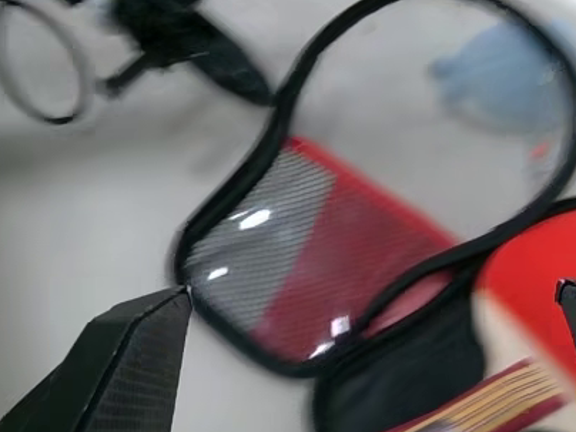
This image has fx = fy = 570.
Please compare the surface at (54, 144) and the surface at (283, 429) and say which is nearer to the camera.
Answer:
surface at (283, 429)
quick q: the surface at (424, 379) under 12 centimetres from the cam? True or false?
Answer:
false
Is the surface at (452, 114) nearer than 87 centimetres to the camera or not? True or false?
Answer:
true
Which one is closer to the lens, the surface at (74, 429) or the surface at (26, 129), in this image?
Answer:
surface at (74, 429)
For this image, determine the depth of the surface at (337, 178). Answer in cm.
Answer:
35.2
